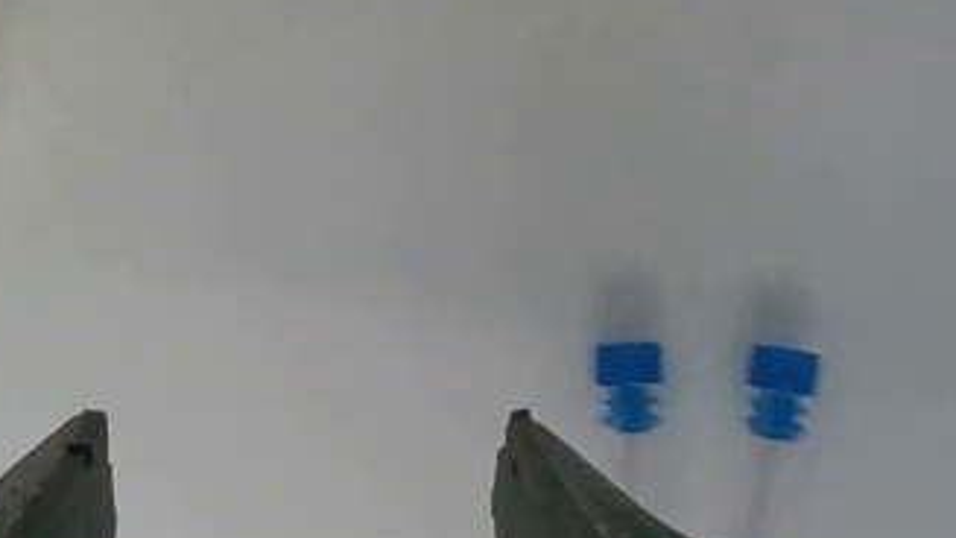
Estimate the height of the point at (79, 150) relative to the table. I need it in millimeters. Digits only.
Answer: 0
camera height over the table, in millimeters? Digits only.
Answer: 249
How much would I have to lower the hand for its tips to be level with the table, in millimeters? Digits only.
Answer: 100
